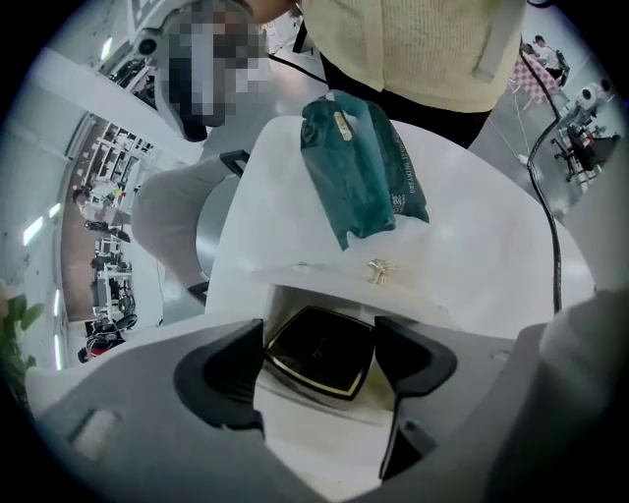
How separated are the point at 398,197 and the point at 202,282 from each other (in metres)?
0.638

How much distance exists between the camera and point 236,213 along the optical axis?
0.629 feet

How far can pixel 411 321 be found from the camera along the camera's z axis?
0.256 feet

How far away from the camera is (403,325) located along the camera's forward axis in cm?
7.6

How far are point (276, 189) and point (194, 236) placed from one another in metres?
0.593

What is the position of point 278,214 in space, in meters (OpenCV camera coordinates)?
(-0.047, -0.039, 0.176)

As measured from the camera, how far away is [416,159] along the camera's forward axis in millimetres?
141

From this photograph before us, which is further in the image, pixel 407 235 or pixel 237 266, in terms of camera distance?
pixel 237 266

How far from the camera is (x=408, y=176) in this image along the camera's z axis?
11.1 centimetres

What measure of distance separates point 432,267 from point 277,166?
0.725 feet

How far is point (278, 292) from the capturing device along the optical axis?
97 millimetres

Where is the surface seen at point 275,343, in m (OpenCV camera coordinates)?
(-0.031, 0.071, 0.096)

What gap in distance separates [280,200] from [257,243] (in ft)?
0.197

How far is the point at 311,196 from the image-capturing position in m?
0.168

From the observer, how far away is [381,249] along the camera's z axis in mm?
143

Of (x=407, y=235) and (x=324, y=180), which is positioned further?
(x=407, y=235)

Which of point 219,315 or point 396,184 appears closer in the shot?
point 396,184
